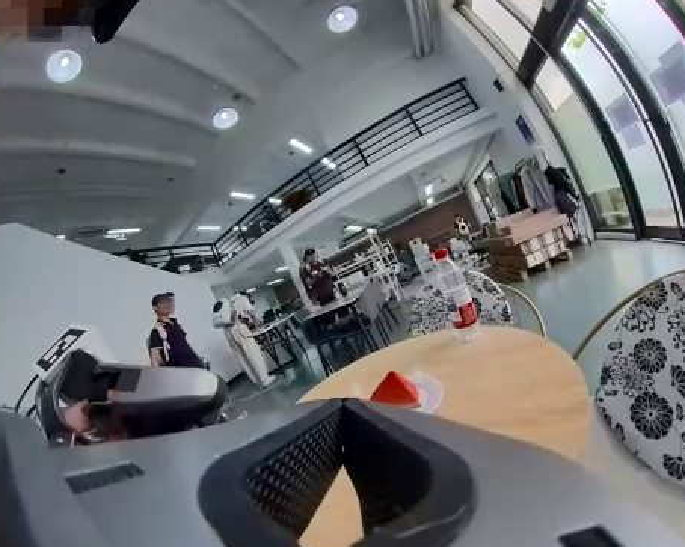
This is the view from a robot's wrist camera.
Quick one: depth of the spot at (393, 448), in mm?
about 67 millimeters
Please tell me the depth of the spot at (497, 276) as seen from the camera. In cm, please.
about 301.1 centimeters
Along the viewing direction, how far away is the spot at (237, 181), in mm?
about 5103 millimeters
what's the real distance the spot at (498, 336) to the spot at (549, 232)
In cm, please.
about 275.0 centimeters
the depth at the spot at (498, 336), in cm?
about 42.3 centimeters
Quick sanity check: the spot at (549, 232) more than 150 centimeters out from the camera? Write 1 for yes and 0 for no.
1
